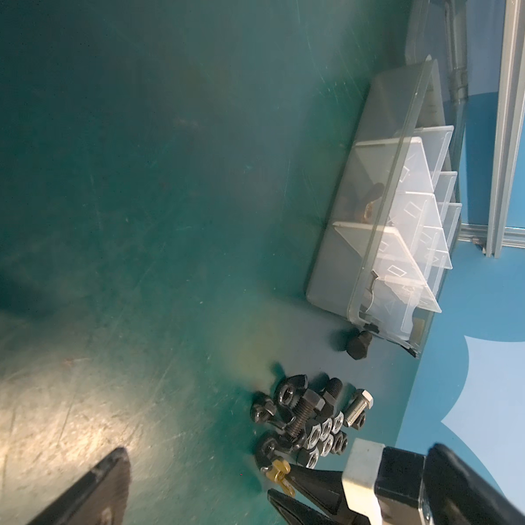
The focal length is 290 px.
<question>Lateral offset direction of the screw located at <361, 401> relative to the TCP: left or right?</question>
<answer>Right, no doubt.</answer>
<question>The screw located at <361, 401> — how far ahead of the fingertips along the approach axis in cm?</question>
<answer>20.5 centimetres.</answer>
